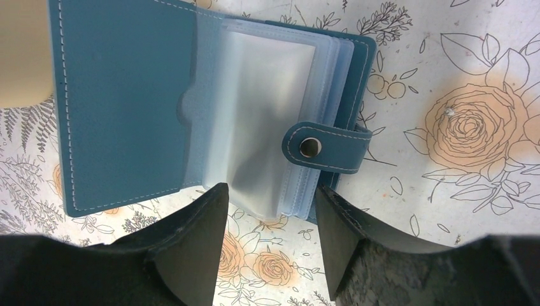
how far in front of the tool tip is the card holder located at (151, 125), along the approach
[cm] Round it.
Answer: 2 cm
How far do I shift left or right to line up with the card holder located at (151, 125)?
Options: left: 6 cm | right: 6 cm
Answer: left: 6 cm
